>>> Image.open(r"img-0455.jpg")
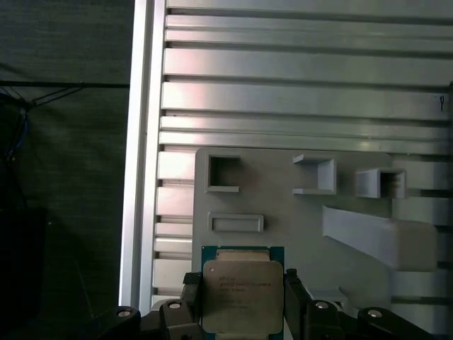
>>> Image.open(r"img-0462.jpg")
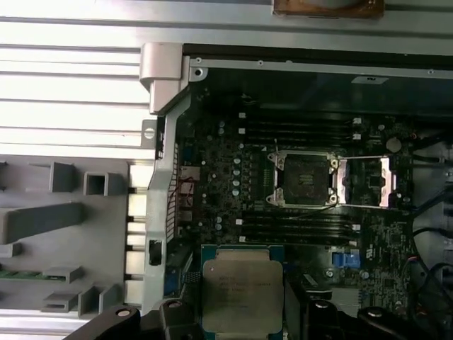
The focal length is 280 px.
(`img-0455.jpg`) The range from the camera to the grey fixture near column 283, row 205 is 0.306 m.
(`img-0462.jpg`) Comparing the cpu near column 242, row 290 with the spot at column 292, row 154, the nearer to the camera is the cpu near column 242, row 290.
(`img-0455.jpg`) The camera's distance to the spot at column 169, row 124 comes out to 0.319 m.
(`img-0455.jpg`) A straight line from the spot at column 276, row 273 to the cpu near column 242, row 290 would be 0.020 m long.
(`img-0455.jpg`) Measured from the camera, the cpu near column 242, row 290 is 0.148 m away.
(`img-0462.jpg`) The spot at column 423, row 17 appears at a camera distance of 0.402 m.
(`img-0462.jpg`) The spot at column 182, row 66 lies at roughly 0.226 m from the camera.
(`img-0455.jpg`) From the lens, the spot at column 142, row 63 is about 0.320 m away.
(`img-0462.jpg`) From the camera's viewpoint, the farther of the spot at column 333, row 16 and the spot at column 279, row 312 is the spot at column 333, row 16.
